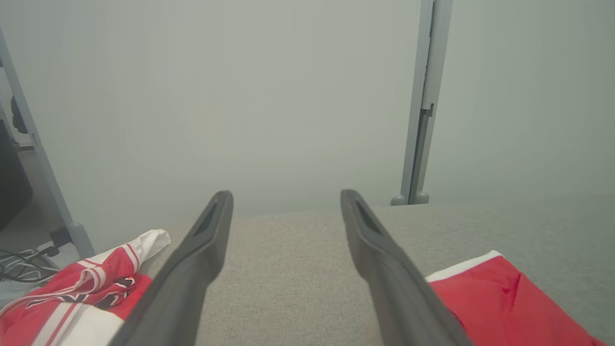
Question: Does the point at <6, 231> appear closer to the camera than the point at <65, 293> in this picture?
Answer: No

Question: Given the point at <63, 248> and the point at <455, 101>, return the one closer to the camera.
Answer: The point at <455, 101>

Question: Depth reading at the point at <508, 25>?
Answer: Around 26.6in

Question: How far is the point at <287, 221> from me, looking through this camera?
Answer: Around 18.9in

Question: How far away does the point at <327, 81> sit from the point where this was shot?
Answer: Around 26.9in

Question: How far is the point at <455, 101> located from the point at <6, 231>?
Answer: Around 78.0in

